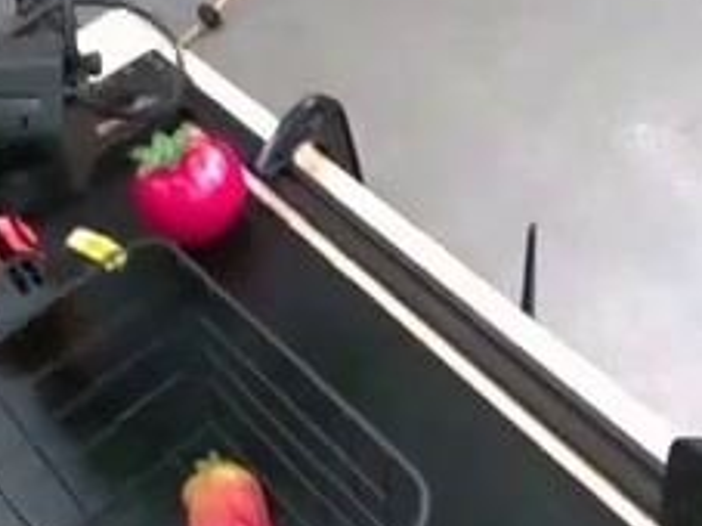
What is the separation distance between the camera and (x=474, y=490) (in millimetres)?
522

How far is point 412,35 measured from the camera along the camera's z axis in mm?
2232

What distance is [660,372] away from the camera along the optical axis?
1545 millimetres

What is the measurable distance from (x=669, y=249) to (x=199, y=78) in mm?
1122

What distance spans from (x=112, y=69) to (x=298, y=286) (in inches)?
11.47

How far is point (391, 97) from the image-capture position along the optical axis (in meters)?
2.097

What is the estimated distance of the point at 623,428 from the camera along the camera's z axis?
1.692ft

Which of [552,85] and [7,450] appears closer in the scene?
[7,450]

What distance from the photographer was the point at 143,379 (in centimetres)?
60.4

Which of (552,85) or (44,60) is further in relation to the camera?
(552,85)

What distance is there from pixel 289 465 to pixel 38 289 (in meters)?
0.171

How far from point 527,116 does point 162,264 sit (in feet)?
4.667

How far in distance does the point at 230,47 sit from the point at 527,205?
0.868 meters

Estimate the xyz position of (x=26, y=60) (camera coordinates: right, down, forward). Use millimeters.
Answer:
(-157, -97, 475)

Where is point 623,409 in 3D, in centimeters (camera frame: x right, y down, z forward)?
(13.6, 7.5, 52.5)

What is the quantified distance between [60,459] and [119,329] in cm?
9.8

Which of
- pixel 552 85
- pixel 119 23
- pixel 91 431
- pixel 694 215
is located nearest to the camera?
pixel 91 431

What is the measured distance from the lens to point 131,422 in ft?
1.915

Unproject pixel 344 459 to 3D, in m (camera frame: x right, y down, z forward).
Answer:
(-0.005, 0.107, 0.545)

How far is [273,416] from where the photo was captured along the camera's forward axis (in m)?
0.571

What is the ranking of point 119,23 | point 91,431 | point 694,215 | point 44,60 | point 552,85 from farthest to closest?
point 552,85
point 694,215
point 119,23
point 91,431
point 44,60

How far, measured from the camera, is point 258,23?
237.2 centimetres

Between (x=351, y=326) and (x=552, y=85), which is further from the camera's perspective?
(x=552, y=85)
